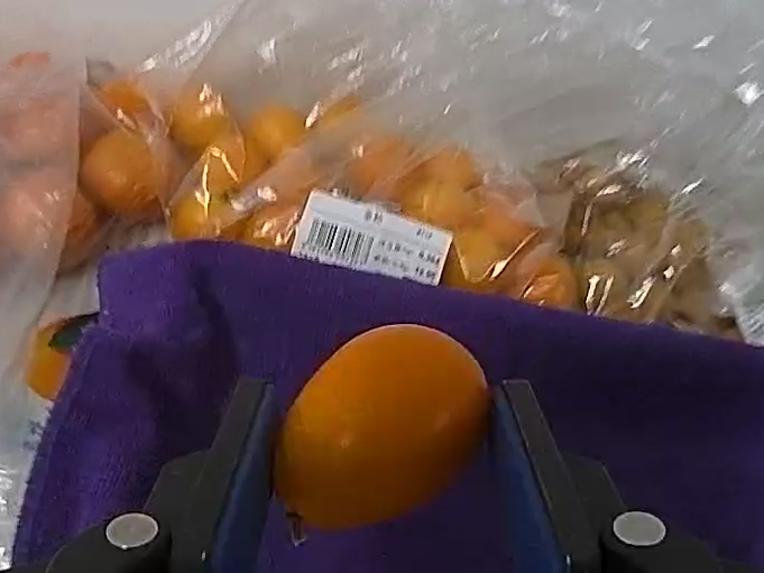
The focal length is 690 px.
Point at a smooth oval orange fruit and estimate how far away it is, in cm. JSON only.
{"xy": [390, 418], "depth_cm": 10.8}
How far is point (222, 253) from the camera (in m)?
0.23
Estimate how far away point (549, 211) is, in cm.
28.9
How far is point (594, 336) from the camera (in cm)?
24.1
